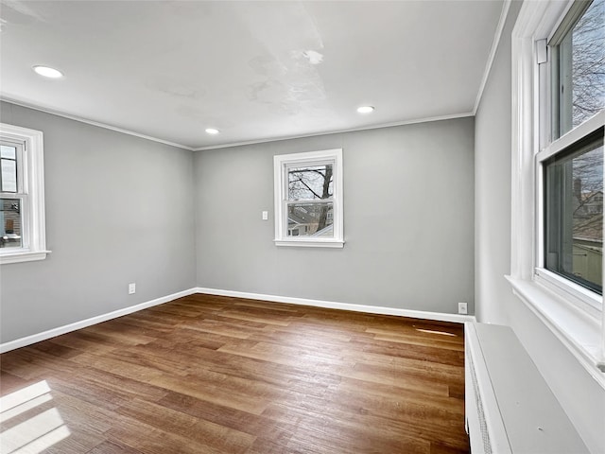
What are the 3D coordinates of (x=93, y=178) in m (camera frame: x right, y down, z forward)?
(-2.46, -0.57, 3.61)

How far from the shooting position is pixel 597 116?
0.82 metres

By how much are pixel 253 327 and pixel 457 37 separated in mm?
3184

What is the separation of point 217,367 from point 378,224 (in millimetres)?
2424

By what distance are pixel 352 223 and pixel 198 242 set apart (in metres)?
2.61

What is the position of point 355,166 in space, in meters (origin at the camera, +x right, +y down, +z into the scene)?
(0.68, -0.77, 3.94)

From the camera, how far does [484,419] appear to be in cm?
99

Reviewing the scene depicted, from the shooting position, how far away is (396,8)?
66.3 inches

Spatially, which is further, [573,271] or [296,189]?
[296,189]

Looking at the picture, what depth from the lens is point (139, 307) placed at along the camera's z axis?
4164mm

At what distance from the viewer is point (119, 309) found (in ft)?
12.9

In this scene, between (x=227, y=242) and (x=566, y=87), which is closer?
(x=566, y=87)

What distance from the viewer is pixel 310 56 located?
216 cm

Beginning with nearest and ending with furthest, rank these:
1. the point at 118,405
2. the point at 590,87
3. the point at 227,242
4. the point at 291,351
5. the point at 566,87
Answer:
the point at 590,87 < the point at 566,87 < the point at 118,405 < the point at 291,351 < the point at 227,242

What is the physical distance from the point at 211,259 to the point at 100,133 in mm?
2289

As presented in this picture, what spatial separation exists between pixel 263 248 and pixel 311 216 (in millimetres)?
881

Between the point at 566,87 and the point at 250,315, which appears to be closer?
the point at 566,87

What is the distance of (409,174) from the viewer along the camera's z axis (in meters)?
3.69

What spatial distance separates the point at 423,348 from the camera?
285 centimetres

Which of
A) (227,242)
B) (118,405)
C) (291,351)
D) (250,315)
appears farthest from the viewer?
(227,242)

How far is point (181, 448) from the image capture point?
5.43 feet

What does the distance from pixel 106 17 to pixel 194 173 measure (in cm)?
337

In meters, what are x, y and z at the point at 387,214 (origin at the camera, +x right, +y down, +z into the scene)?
(1.05, -0.16, 3.81)
